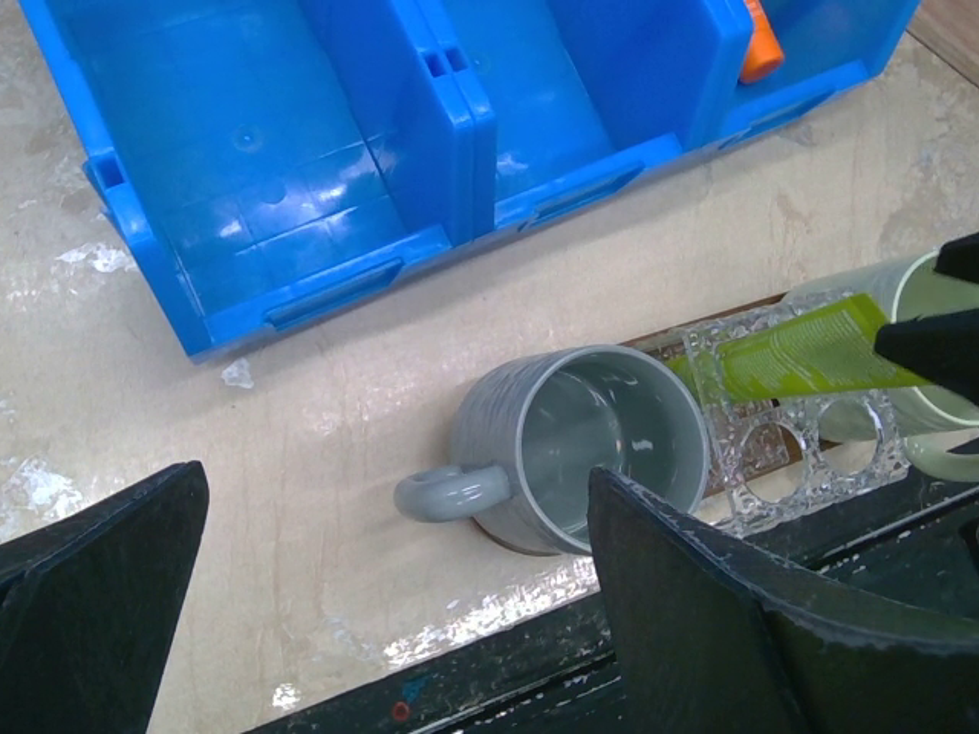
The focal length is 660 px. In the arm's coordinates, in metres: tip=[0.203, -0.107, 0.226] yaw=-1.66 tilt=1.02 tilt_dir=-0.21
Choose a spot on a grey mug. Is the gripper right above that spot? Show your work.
Grey mug: at (569, 412)
Going straight down, the gripper lands at: (329, 480)
Error right in the picture ≈ 0.125 m
Error up in the picture ≈ 0.038 m
Picture right, in the arm's axes = (cos(yaw), sin(yaw)) = (cos(-1.66), sin(-1.66)) = (-0.089, -0.996)
Picture up, in the arm's axes = (-sin(yaw), cos(yaw)) = (0.996, -0.089)
Move = error right × picture right + error up × picture up = 0.125 × (-0.089, -0.996) + 0.038 × (0.996, -0.089) = (0.027, -0.128) m
Goal = tip + move = (0.203, -0.107) + (0.027, -0.128) = (0.230, -0.235) m
Distance to move = √(0.027² + (-0.128)²) = 0.131 m
Lined up (within 0.02 m)? 0.131 ≥ 0.02, so no
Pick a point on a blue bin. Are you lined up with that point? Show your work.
Blue bin: at (326, 138)
Going straight down, the gripper lands at: (329, 480)
Error right in the picture ≈ -0.010 m
Error up in the picture ≈ 0.198 m
Picture right, in the arm's axes = (cos(yaw), sin(yaw)) = (cos(-1.66), sin(-1.66)) = (-0.089, -0.996)
Picture up, in the arm's axes = (-sin(yaw), cos(yaw)) = (0.996, -0.089)
Move = error right × picture right + error up × picture up = -0.010 × (-0.089, -0.996) + 0.198 × (0.996, -0.089) = (0.198, -0.008) m
Goal = tip + move = (0.203, -0.107) + (0.198, -0.008) = (0.401, -0.115) m
Distance to move = √(0.198² + (-0.008)²) = 0.198 m
Lined up (within 0.02 m)? 0.198 ≥ 0.02, so no
